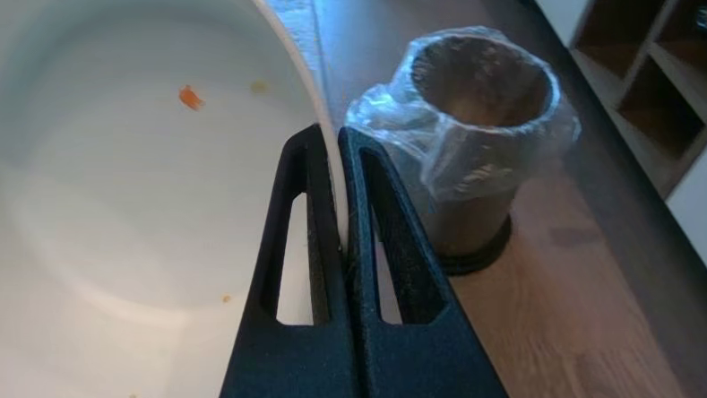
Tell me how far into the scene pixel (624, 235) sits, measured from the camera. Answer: ~102.2 cm.
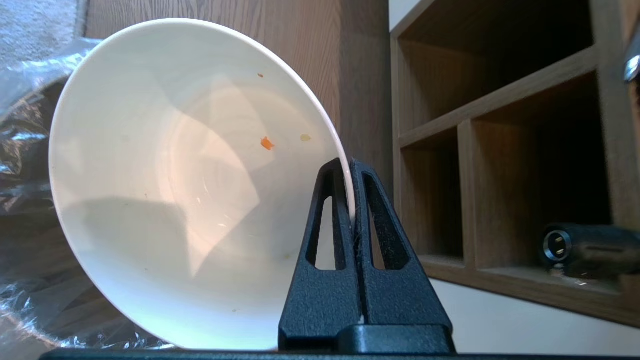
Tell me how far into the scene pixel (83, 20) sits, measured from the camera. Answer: ~51.9 cm.
